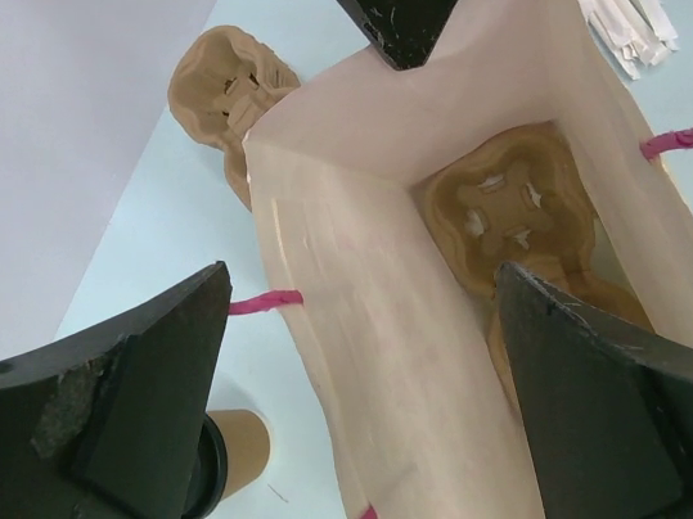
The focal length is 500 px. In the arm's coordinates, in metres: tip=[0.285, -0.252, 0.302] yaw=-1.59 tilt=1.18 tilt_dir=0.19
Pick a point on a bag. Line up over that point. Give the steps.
Bag: at (386, 329)
Where the gripper would land: (529, 317)
Offset right in the picture: about -0.025 m
Offset up in the picture: about -0.013 m
Picture right, in the arm's axes = (cos(yaw), sin(yaw)) = (cos(-1.59), sin(-1.59)) = (-0.019, -1.000)
Picture up, in the arm's axes = (-sin(yaw), cos(yaw)) = (1.000, -0.019)
Move = offset right * picture right + offset up * picture up = -0.025 * (-0.019, -1.000) + (-0.013) * (1.000, -0.019) = (-0.013, 0.025) m
New position = tip + move = (0.285, -0.252) + (-0.013, 0.025) = (0.272, -0.227) m
Length of the move = sqrt((-0.013)^2 + 0.025^2) = 0.028 m
Already lined up (within 0.02 m)? 0.028 >= 0.02, so no
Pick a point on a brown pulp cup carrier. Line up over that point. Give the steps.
Brown pulp cup carrier: at (509, 203)
Where the gripper would land: (529, 317)
Offset right in the picture: about 0.006 m (as if seen from straight overhead; perspective puts the point's pixel left of the landing spot)
Offset up in the picture: about 0.075 m
Picture right, in the arm's axes = (cos(yaw), sin(yaw)) = (cos(-1.59), sin(-1.59)) = (-0.019, -1.000)
Picture up, in the arm's axes = (-sin(yaw), cos(yaw)) = (1.000, -0.019)
Move = offset right * picture right + offset up * picture up = 0.006 * (-0.019, -1.000) + 0.075 * (1.000, -0.019) = (0.075, -0.007) m
New position = tip + move = (0.285, -0.252) + (0.075, -0.007) = (0.360, -0.259) m
Length of the move = sqrt(0.075^2 + (-0.007)^2) = 0.075 m
Already lined up (within 0.02 m)? 0.075 >= 0.02, so no
